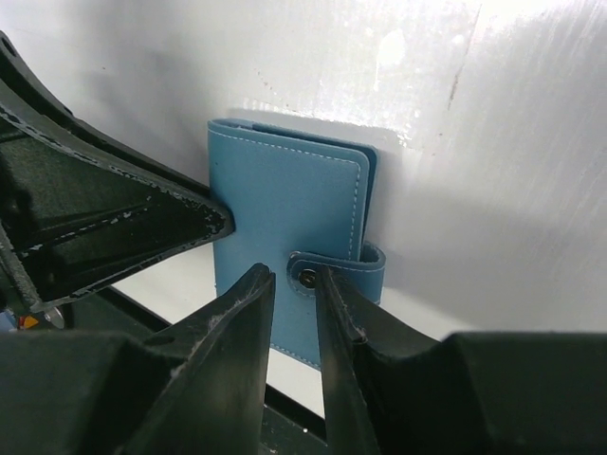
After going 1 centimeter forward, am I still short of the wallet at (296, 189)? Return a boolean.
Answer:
true
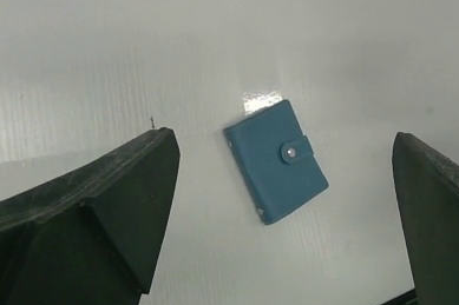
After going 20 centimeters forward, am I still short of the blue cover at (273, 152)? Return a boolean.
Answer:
false
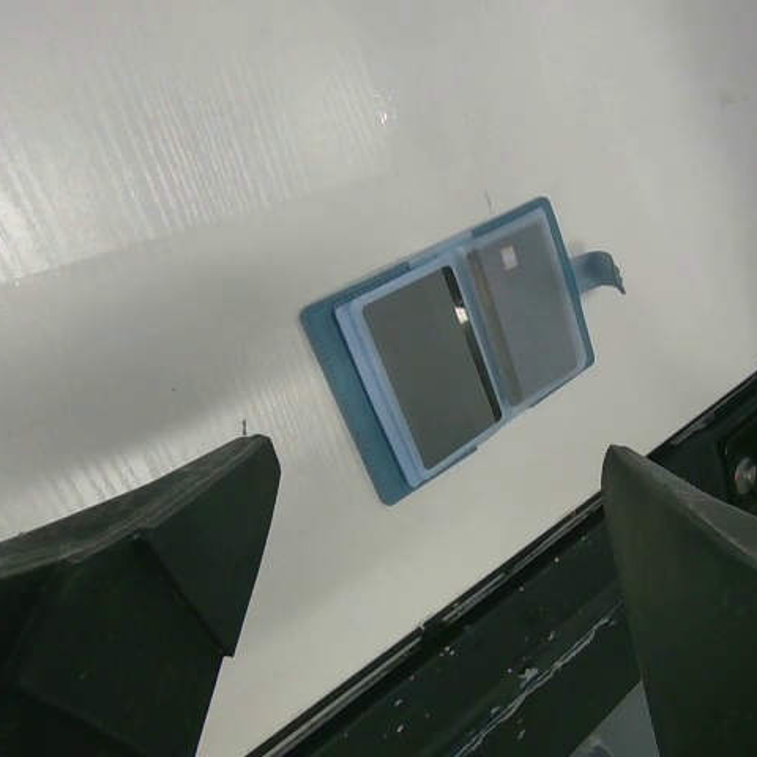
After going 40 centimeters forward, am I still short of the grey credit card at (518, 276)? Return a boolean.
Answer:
false
